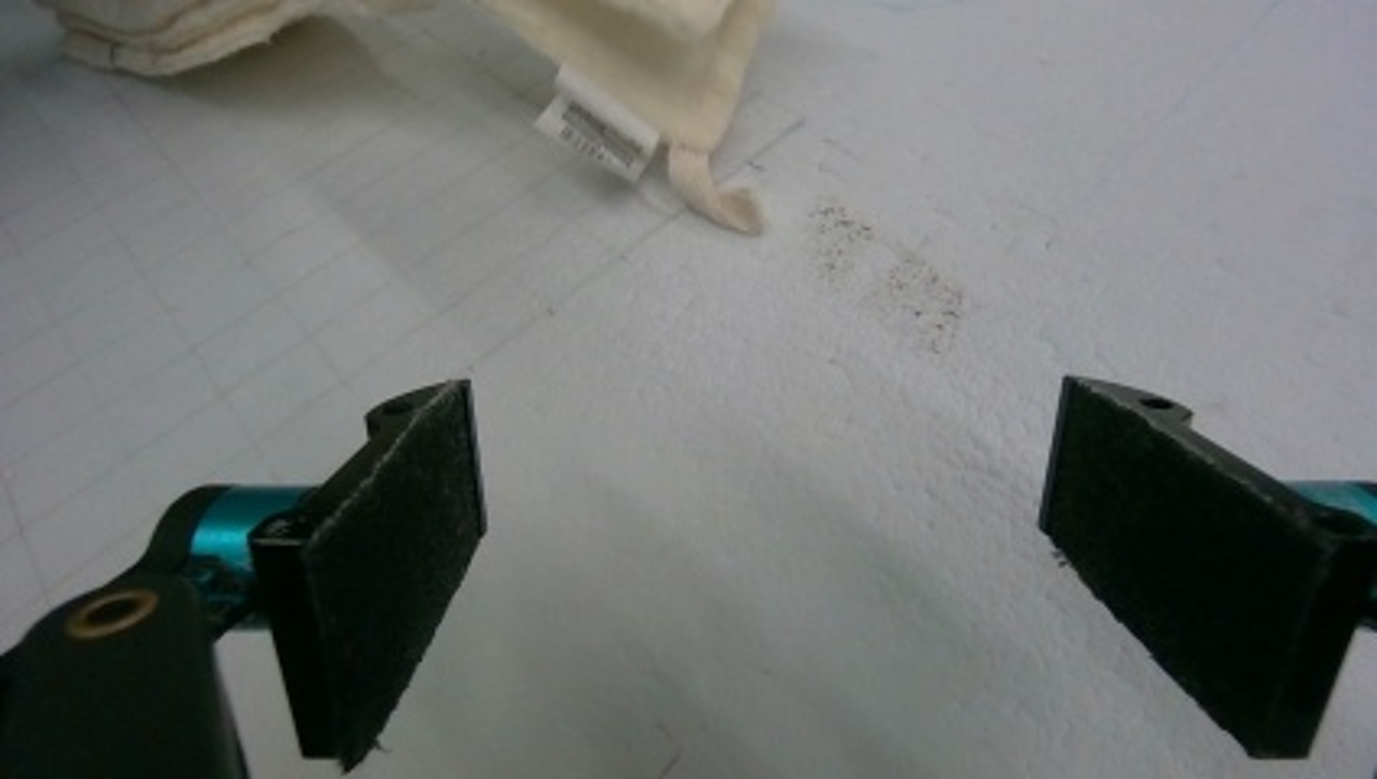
What's the distance from my viewpoint to the small white label? (Unit: m) Just the number.
0.181

From end to end, how long is the small white label? (Unit: m) Just the number.
0.028

